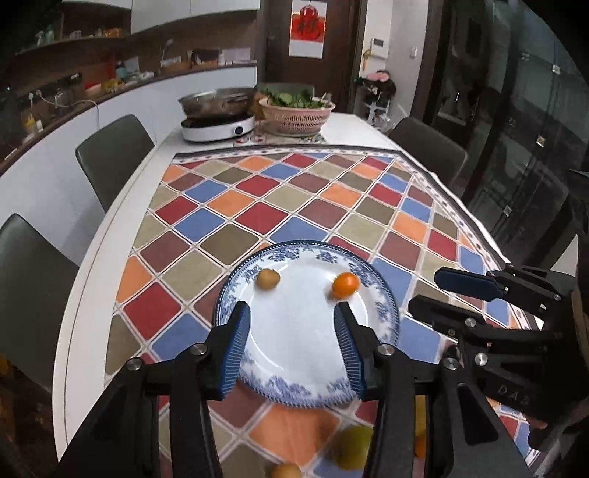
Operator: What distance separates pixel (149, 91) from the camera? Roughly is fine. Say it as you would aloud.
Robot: One hundred sixteen centimetres.
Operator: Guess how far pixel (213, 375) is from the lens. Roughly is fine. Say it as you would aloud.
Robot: Seven centimetres.
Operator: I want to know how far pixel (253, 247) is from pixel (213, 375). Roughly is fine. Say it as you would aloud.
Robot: Twenty-seven centimetres.
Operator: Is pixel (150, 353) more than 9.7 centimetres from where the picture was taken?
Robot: Yes.
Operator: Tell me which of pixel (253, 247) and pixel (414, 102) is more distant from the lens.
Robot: Pixel (414, 102).
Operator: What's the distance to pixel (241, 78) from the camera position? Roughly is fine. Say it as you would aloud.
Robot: One hundred thirty-three centimetres.
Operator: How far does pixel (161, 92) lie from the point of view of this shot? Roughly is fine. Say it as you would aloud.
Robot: One hundred twenty-one centimetres.
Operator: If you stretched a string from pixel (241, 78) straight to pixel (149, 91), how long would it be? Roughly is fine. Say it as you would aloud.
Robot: Seventy-four centimetres.
